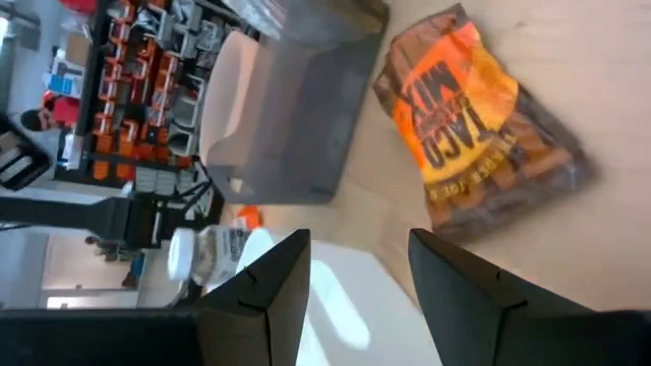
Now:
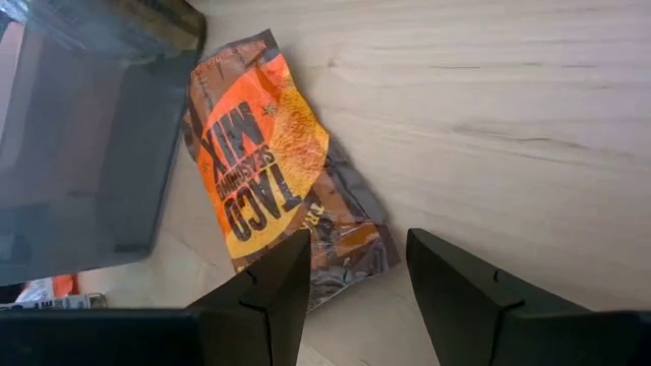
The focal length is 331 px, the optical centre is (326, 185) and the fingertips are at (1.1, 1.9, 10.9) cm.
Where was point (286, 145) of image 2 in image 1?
[480, 92]
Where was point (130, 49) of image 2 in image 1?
[328, 36]
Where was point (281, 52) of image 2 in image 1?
[471, 20]
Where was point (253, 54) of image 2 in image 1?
[446, 24]
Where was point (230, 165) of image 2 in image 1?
[429, 110]
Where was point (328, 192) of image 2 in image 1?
[520, 126]
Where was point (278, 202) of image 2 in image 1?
[473, 136]
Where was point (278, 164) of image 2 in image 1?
[473, 106]
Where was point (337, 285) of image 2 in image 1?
[525, 202]
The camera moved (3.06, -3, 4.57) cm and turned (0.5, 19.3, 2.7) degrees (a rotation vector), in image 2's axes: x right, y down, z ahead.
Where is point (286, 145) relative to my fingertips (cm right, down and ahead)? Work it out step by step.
Same point in image 1: (480, 92)
Lens distortion: small
Without the rotation = (480, 92) rotated by (-0.5, -19.3, -2.7) degrees = (355, 99)
Disparity in x = 355 - 286 = 69 px
Pixels from centre = 355 - 326 = 29 px
Depth = (focal length × move right - pixels from centre × move ahead) / disparity = (331 × 3.06 - 29 × 4.57) / 69 = (1012.86 - 132.53) / 69 = 880.33 / 69 = 12.8 cm
Right of the camera = (x - centre x) × depth / focal length = (286 - 326) × 12.8 / 331 = -1.5 cm
Down from the camera = (y - centre y) × depth / focal length = (145 - 185) × 12.8 / 331 = -1.5 cm
Offset = (right, down, depth) - fingertips = (-1.5, -1.5, 12.8) - (1.1, 1.9, 10.9) = (-2.6, -3.4, 1.9) cm
Between the fingers? no
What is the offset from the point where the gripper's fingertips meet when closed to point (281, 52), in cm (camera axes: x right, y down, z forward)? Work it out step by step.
Same point in image 1: (471, 20)
Lens distortion: small
Without the rotation = (471, 20) rotated by (-0.5, -19.3, -2.7) degrees = (344, 33)
Disparity in x = 344 - 281 = 63 px
Pixels from centre = 344 - 326 = 18 px
Depth = (focal length × move right - pixels from centre × move ahead) / disparity = (331 × 3.06 - 18 × 4.57) / 63 = (1012.86 - 82.26) / 63 = 930.6 / 63 = 14.8 cm
Right of the camera = (x - centre x) × depth / focal length = (281 - 326) × 14.8 / 331 = -2.0 cm
Down from the camera = (y - centre y) × depth / focal length = (52 - 185) × 14.8 / 331 = -5.9 cm
Offset = (right, down, depth) - fingertips = (-2.0, -5.9, 14.8) - (1.1, 1.9, 10.9) = (-3.1, -7.8, 3.9) cm
Between the fingers? no
